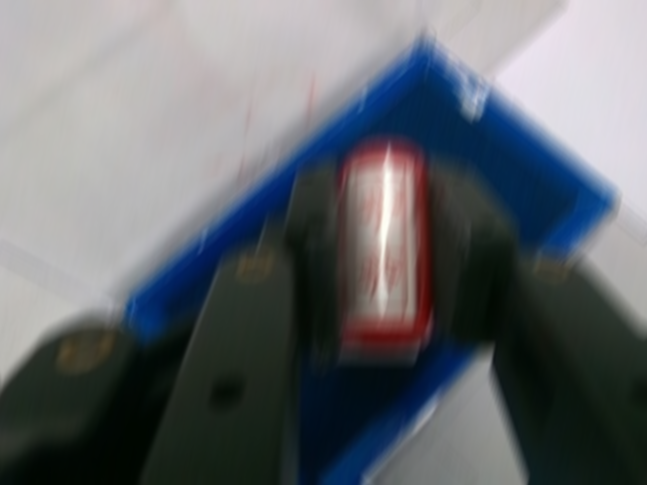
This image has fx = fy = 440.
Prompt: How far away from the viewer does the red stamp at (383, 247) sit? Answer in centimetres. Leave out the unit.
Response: 10.1

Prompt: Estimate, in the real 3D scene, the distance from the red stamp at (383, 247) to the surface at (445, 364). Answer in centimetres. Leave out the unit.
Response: 4.5

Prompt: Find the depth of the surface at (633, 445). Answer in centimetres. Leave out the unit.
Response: 4.5

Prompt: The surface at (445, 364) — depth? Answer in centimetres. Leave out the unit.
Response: 12.2

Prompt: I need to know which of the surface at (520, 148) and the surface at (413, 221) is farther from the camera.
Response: surface at (520, 148)

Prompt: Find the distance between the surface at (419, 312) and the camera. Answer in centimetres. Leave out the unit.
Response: 9.9

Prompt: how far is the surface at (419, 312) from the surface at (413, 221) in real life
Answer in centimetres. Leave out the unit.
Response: 2.2

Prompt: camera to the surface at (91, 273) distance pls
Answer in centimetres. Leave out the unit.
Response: 15.4

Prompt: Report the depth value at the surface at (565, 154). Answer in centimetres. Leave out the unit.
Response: 15.1

